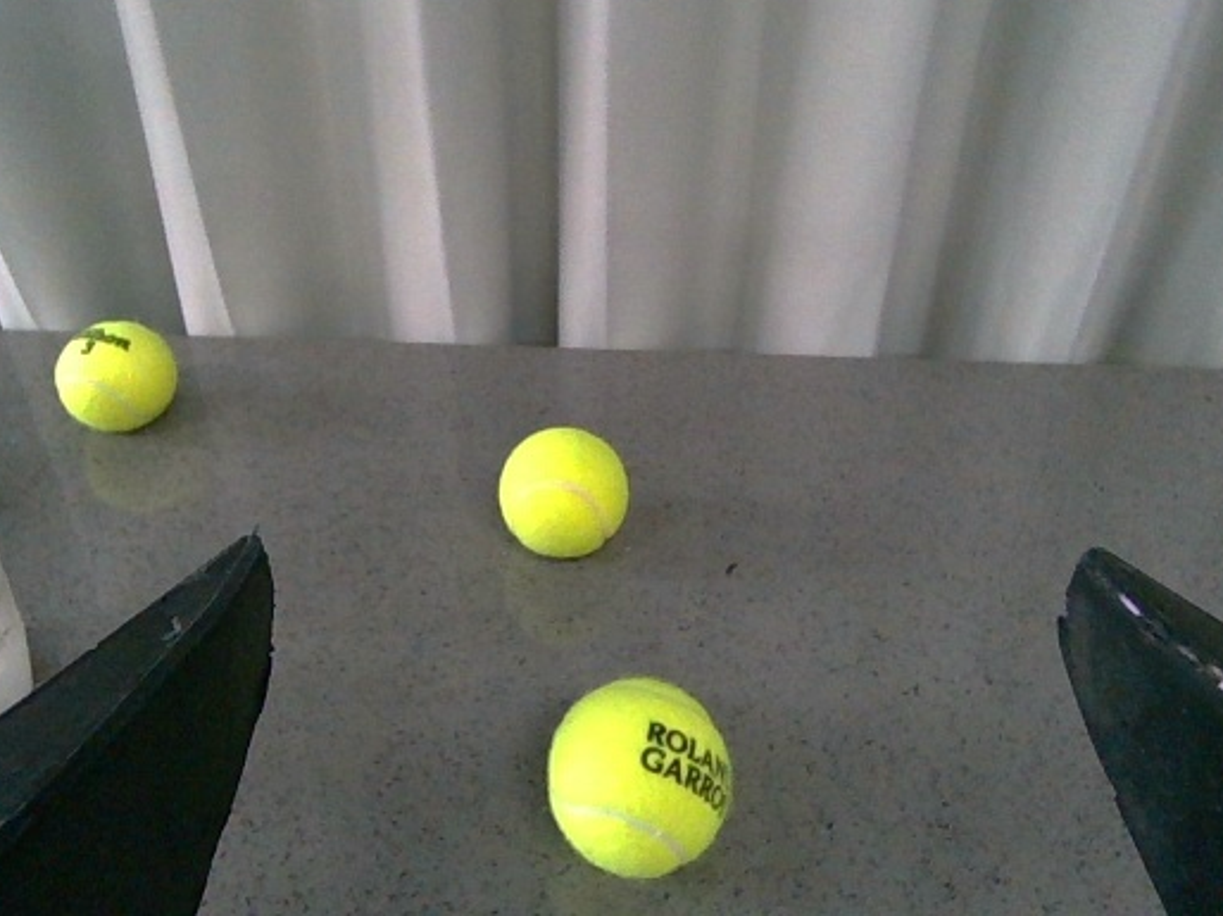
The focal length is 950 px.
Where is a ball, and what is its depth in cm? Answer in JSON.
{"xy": [638, 767], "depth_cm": 32.4}
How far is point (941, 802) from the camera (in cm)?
38.3
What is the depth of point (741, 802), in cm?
38.1
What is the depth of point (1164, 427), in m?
0.631
